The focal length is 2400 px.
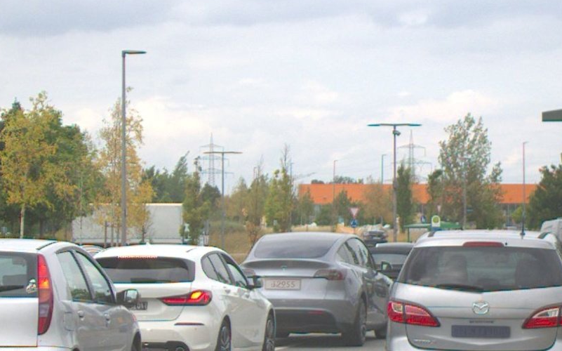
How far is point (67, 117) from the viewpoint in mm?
66308

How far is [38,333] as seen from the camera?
1845 cm

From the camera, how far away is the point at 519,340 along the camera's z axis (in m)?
20.3

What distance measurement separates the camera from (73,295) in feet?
60.8

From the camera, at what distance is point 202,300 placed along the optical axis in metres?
25.5

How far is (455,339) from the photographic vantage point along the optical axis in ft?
67.1

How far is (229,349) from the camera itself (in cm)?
2550
